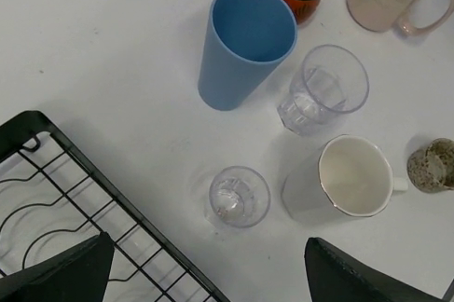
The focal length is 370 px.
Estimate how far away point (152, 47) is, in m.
0.450
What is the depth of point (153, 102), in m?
0.436
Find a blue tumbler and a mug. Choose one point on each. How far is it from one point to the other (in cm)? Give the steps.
Blue tumbler: at (253, 28), depth ≈ 39.0 cm
Mug: at (346, 180), depth ≈ 39.7 cm
Gap in the image plane ≈ 19.2 cm
Depth gap = 39.7 − 39.0 = 0.7 cm
Distance = √(gap in the image plane² + depth gap²) = √(19.2² + 0.7²) = 19.2 cm
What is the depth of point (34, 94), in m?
0.403
